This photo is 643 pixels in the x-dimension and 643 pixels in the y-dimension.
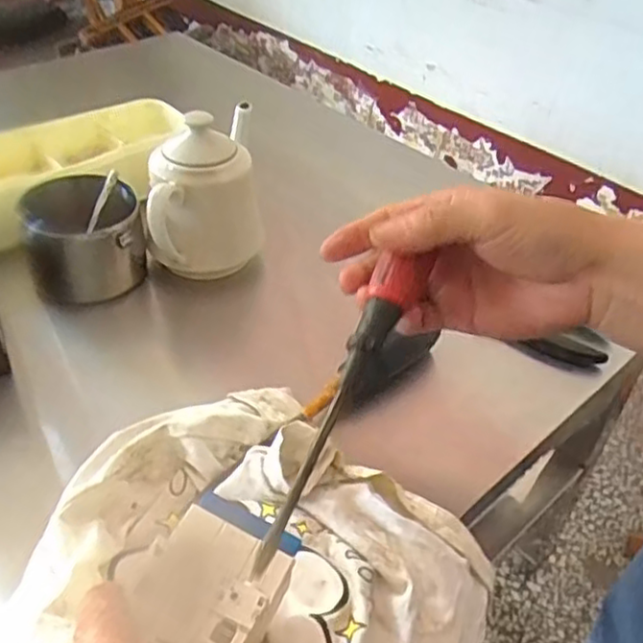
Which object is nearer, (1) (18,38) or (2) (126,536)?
(2) (126,536)

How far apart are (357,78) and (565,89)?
1.740 ft

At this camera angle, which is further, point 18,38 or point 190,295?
point 18,38

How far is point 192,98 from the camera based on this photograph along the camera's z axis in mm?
1016

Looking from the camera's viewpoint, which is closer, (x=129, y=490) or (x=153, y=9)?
(x=129, y=490)

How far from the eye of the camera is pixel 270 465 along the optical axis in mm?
383

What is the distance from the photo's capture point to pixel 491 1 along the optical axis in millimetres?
1240

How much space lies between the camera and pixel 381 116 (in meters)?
1.581

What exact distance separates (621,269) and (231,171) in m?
0.299

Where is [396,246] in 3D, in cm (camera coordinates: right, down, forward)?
(3.9, -3.9, 35.5)

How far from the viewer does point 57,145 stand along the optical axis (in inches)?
24.99

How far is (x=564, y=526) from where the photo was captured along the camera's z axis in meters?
0.922

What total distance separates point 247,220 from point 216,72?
0.490 meters

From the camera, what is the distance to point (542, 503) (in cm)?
68.6

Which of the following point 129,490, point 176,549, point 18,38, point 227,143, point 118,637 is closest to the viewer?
point 118,637

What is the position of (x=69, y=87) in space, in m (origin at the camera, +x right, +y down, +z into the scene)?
(-0.385, -0.357, 1.050)

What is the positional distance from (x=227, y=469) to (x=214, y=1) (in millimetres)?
1847

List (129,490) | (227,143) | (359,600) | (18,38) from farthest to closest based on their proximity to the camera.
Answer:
(18,38) → (227,143) → (129,490) → (359,600)

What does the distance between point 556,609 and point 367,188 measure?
0.562m

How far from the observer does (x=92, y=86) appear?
1044mm

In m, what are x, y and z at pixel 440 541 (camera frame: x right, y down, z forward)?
(0.068, 0.126, 0.393)

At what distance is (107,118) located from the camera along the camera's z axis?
0.659 metres

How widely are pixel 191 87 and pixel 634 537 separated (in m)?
0.879
